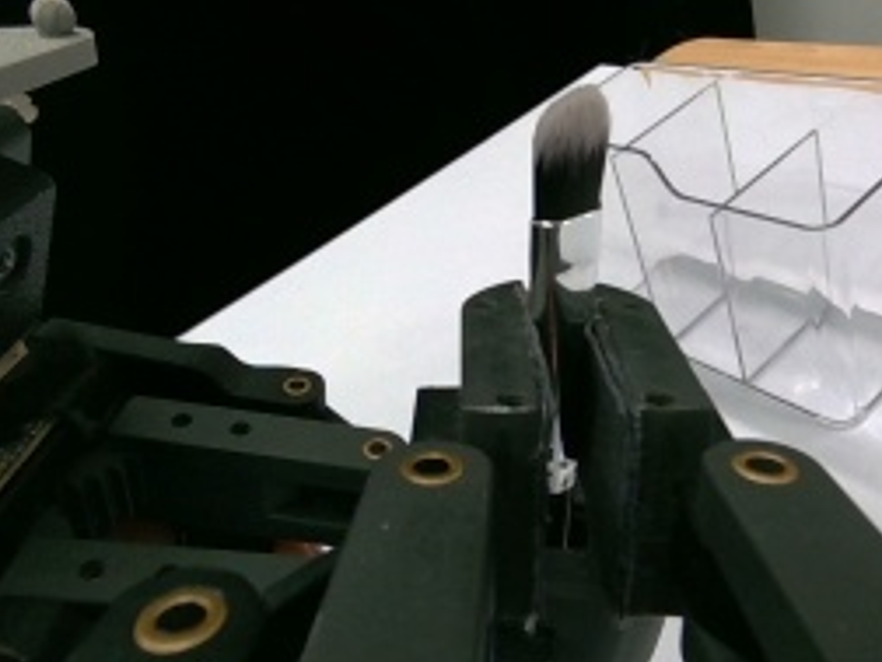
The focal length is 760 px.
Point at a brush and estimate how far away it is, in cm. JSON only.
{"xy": [554, 253], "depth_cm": 10.2}
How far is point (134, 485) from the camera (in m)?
0.130
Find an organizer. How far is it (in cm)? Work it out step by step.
Pixel: (771, 166)
Edges: (768, 75), (768, 394)
Apparent span = 394 - 75 = 319 px
Real span: about 11.7 cm
Depth = focal length * real span / apparent span = 760 * 11.7 / 319 = 27.9 cm
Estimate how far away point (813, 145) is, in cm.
26.8
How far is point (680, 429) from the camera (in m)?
0.078
